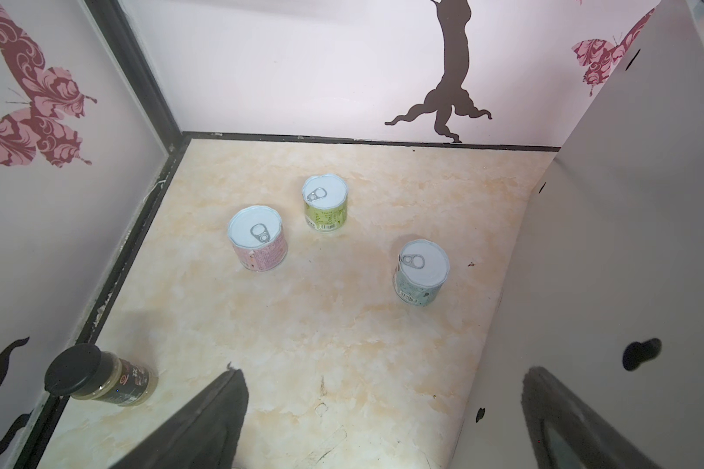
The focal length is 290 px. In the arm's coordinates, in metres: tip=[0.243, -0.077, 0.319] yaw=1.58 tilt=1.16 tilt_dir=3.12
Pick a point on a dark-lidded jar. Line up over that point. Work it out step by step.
Dark-lidded jar: at (100, 377)
Spot straight below the gripper: (357, 455)
Offset right in the image ≈ -0.246 m
Offset up in the image ≈ 0.052 m
Image right, in the arm's axes = (cos(yaw), sin(yaw)) = (cos(1.58), sin(1.58)) = (-0.009, 1.000)
Image up, in the arm's axes = (-sin(yaw), cos(yaw)) = (-1.000, -0.009)
Move = offset right · image right + offset up · image up = -0.246 · (-0.009, 1.000) + 0.052 · (-1.000, -0.009) = (-0.050, -0.246) m
Goal = tip + move = (0.243, -0.077) + (-0.050, -0.246) = (0.193, -0.323) m
Distance to move = √((-0.050)² + (-0.246)²) = 0.251 m
Already lined up (within 0.02 m)? 0.251 ≥ 0.02, so no
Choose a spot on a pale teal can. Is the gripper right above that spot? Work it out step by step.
Pale teal can: at (421, 272)
Spot straight below the gripper: (357, 455)
Offset right in the image ≈ 0.081 m
Offset up in the image ≈ 0.190 m
Image right, in the arm's axes = (cos(yaw), sin(yaw)) = (cos(1.58), sin(1.58)) = (-0.009, 1.000)
Image up, in the arm's axes = (-sin(yaw), cos(yaw)) = (-1.000, -0.009)
Move = offset right · image right + offset up · image up = 0.081 · (-0.009, 1.000) + 0.190 · (-1.000, -0.009) = (-0.191, 0.079) m
Goal = tip + move = (0.243, -0.077) + (-0.191, 0.079) = (0.052, 0.002) m
Distance to move = √((-0.191)² + 0.079²) = 0.207 m
Lined up (within 0.02 m)? 0.207 ≥ 0.02, so no
